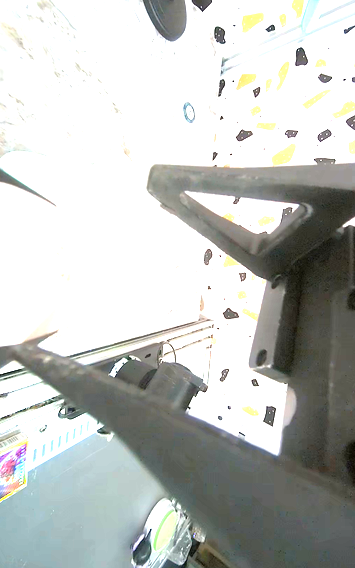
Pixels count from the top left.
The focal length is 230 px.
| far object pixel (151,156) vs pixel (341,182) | pixel (151,156) |
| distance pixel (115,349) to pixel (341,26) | 0.820 m |
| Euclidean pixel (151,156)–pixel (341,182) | 0.417 m |
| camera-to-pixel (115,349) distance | 0.416 m |
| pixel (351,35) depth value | 0.477 m |
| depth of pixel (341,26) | 0.482 m |
